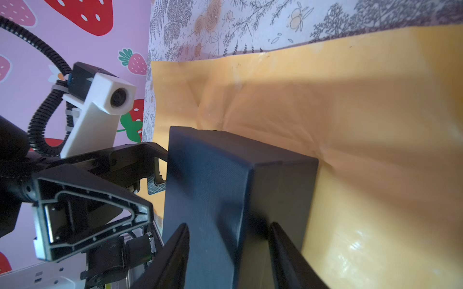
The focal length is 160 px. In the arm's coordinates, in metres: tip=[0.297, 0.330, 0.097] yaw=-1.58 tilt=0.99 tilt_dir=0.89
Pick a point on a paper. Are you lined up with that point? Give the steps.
Paper: at (357, 101)
Going straight down, the gripper lands at: (227, 233)
Gap right in the image ≈ 0.049 m
Gap up in the image ≈ 0.076 m
Image right, in the arm's axes = (cos(yaw), sin(yaw)) = (cos(-1.58), sin(-1.58)) = (-0.009, -1.000)
Image up, in the arm's axes = (-sin(yaw), cos(yaw)) = (1.000, -0.009)
Move = gap right × image right + gap up × image up = 0.049 × (-0.009, -1.000) + 0.076 × (1.000, -0.009) = (0.076, -0.050) m
Target = tip + move = (0.297, 0.330) + (0.076, -0.050) = (0.373, 0.280) m
Length of the move = √(0.076² + (-0.050)²) = 0.091 m
Lined up (within 0.02 m)? 0.091 ≥ 0.02, so no
